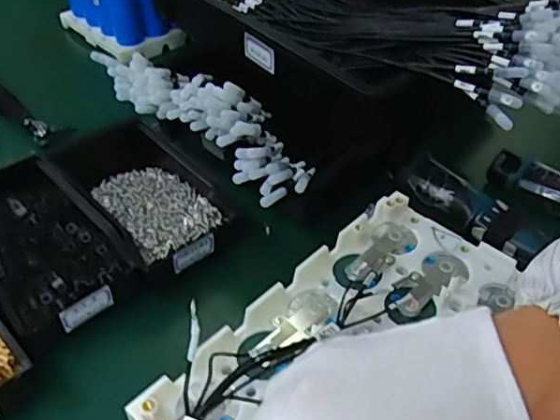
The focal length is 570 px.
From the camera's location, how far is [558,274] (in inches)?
9.13

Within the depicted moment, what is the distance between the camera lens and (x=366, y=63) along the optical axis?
0.580m

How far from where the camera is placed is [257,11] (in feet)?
2.444

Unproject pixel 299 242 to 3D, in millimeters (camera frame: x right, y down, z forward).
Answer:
(21, 34, 613)

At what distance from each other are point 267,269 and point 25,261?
0.218 metres

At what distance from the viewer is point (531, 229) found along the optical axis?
21.80 inches

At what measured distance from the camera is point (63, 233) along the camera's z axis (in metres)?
0.534

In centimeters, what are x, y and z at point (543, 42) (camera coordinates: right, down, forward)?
(24.2, -15.4, 49.8)

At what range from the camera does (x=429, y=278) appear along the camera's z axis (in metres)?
0.366

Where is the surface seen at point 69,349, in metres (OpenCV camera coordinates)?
(-0.169, 0.112, 0.486)

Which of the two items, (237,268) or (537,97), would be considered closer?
(537,97)

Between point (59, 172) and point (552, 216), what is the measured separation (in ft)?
1.695

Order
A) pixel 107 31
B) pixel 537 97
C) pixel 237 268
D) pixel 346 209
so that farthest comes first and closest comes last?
1. pixel 107 31
2. pixel 346 209
3. pixel 237 268
4. pixel 537 97

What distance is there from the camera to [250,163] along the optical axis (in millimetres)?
513

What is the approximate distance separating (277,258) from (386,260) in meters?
0.236

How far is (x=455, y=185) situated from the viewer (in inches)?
23.75

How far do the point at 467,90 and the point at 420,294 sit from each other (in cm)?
23.2

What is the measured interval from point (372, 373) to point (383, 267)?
0.571ft

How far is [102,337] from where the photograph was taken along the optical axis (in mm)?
495

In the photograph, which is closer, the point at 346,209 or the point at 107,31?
the point at 346,209

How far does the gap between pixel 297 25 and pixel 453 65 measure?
0.801 ft

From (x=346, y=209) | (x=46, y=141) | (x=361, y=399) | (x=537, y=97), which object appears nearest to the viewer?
(x=361, y=399)

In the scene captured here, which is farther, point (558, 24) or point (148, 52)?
point (148, 52)
